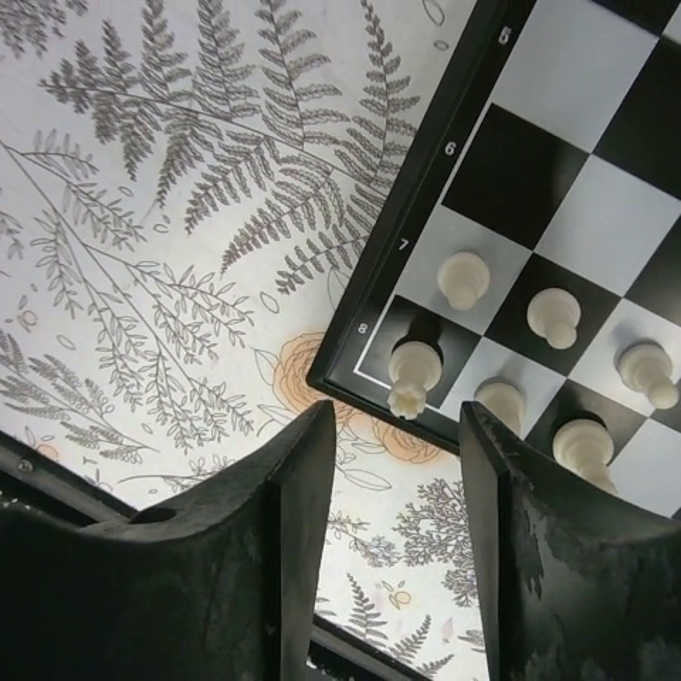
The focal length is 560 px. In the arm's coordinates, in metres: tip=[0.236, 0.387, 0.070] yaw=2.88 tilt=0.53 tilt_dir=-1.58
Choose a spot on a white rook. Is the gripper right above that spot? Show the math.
White rook: pixel (412, 375)
Going straight down, the gripper lands at: (401, 394)
Gap right in the image ≈ 0.001 m
Gap up in the image ≈ -0.001 m
Image right, in the arm's axes = (cos(yaw), sin(yaw)) = (cos(2.88), sin(2.88)) = (-0.966, 0.259)
Image up, in the arm's axes = (-sin(yaw), cos(yaw)) = (-0.259, -0.966)
Move = gap right · image right + gap up · image up = 0.001 · (-0.966, 0.259) + (-0.001) · (-0.259, -0.966) = (-0.001, 0.001) m
New position = tip + move = (0.236, 0.387) + (-0.001, 0.001) = (0.235, 0.388) m
Distance to move = √((-0.001)² + 0.001²) = 0.001 m
Lined up (within 0.02 m)? 0.001 < 0.02, so yes
